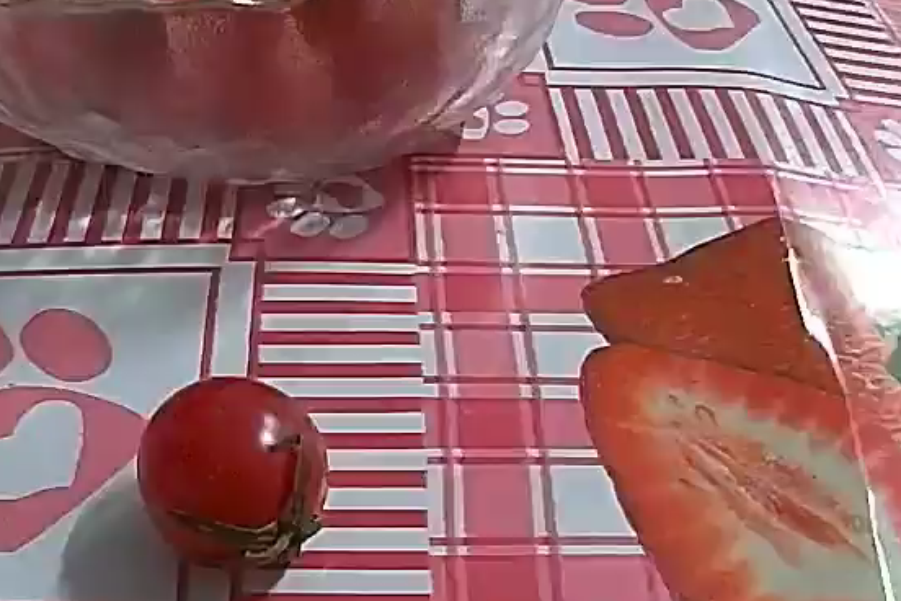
Question: Moving sideways at a steady speed, the small red tomato located at x=234, y=461 would exit the picture quickest by heading which way, right or left?
Answer: left

Question: Would the small red tomato located at x=234, y=461 be right of centre in a horizontally flipped copy of this image?
Answer: yes

